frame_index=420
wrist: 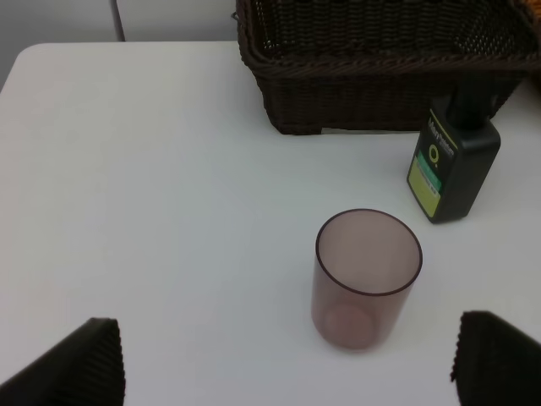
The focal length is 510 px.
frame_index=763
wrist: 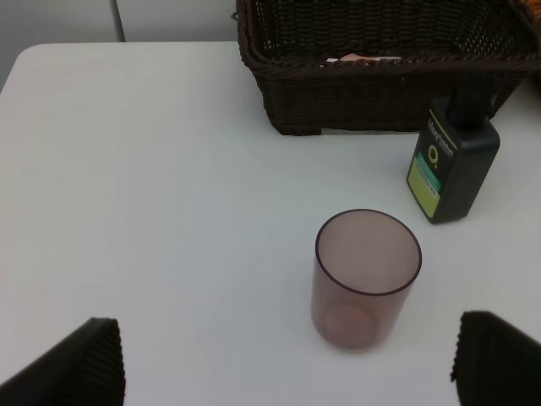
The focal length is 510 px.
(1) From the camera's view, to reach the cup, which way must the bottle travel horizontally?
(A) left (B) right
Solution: (A) left
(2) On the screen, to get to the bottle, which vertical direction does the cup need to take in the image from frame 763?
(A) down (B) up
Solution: (B) up
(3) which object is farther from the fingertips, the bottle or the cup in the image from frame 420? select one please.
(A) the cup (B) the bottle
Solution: (B) the bottle
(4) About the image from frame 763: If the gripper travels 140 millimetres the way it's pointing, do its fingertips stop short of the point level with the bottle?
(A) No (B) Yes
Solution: (B) Yes
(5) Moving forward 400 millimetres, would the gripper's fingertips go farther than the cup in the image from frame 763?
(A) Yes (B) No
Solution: (A) Yes
